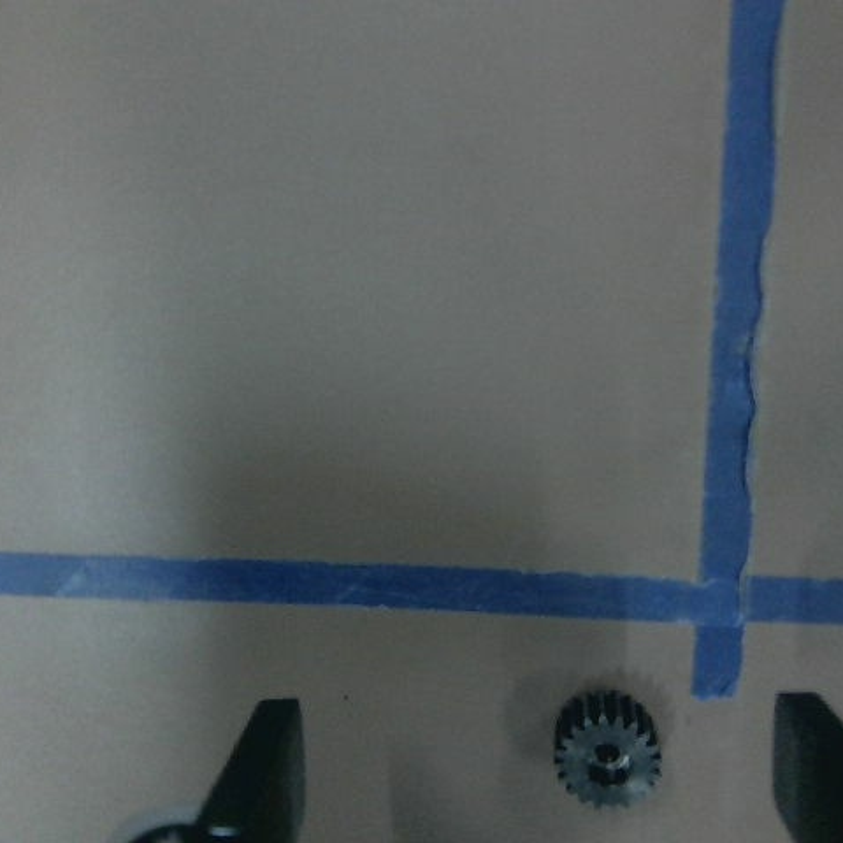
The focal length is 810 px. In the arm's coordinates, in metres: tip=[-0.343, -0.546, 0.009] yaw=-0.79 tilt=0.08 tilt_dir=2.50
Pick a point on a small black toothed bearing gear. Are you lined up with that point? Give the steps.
Small black toothed bearing gear: at (608, 750)
Going straight down, the gripper lands at: (533, 682)
Error right in the picture ≈ 0.015 m
Error up in the picture ≈ -0.012 m
Picture right, in the arm's axes = (cos(yaw), sin(yaw)) = (cos(-0.79), sin(-0.79)) = (0.704, -0.710)
Picture up, in the arm's axes = (-sin(yaw), cos(yaw)) = (0.710, 0.704)
Move = error right × picture right + error up × picture up = 0.015 × (0.704, -0.710) + (-0.012) × (0.710, 0.704) = (0.002, -0.019) m
Goal = tip + move = (-0.343, -0.546) + (0.002, -0.019) = (-0.341, -0.565) m
Distance to move = √(0.002² + (-0.019)²) = 0.019 m
Lined up (within 0.02 m)? 0.019 < 0.02, so yes
